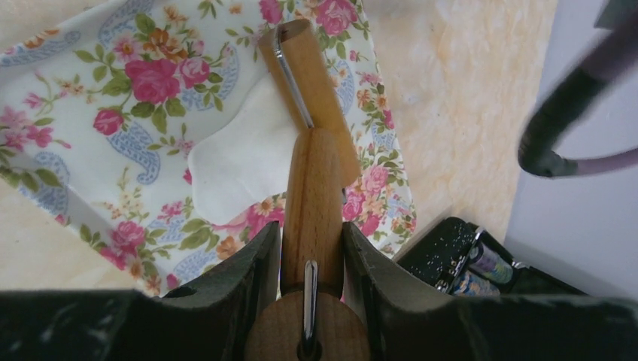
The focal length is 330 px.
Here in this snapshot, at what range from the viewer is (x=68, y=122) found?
0.155 m

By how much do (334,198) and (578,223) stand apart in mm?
538

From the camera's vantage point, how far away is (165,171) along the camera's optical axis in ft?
0.619

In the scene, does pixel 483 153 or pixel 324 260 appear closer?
pixel 324 260

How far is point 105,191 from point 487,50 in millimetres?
387

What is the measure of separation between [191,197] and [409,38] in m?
0.221

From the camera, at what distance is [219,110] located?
19.7 centimetres

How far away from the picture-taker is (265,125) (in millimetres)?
219

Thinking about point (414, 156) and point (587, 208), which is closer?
point (414, 156)

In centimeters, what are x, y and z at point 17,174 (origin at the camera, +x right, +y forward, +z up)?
(-13.8, 14.7, 0.4)

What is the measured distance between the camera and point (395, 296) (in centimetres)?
6.8

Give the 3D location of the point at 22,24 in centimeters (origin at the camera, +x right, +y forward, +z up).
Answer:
(-12.5, 13.6, 6.7)

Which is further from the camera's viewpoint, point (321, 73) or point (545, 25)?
point (545, 25)

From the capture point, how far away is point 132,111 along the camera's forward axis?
169 millimetres

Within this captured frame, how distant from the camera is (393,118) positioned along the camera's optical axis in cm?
30.0

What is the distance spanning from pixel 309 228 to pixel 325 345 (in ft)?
0.170

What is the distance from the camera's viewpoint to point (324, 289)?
10.8 cm

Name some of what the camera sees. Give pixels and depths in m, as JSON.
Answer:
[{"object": "rolling pin", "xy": [313, 184], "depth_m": 0.141}]
